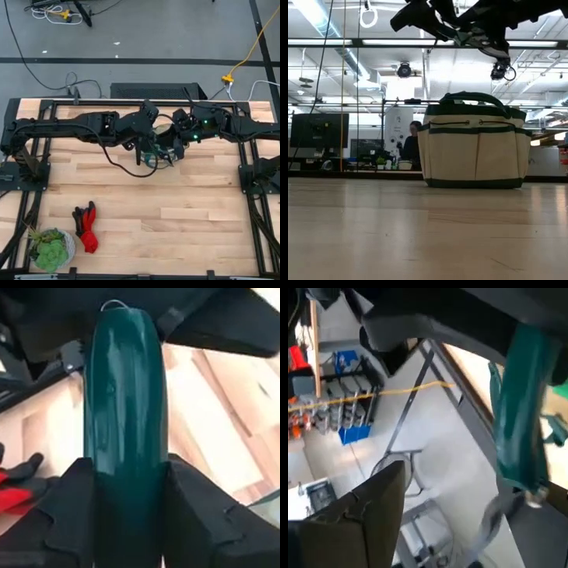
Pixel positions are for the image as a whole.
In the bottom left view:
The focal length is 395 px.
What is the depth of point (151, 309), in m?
0.116
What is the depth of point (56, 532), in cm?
6.3
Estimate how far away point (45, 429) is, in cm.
58.9
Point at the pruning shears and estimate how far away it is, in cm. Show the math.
Location: (123, 367)
Edge pixels: (93, 462), (165, 462)
Span in pixels = 165 - 93 = 72 px
True span: about 1.7 cm
Distance = focal length * true span / span in pixels = 395 * 1.7 / 72 = 9.3 cm
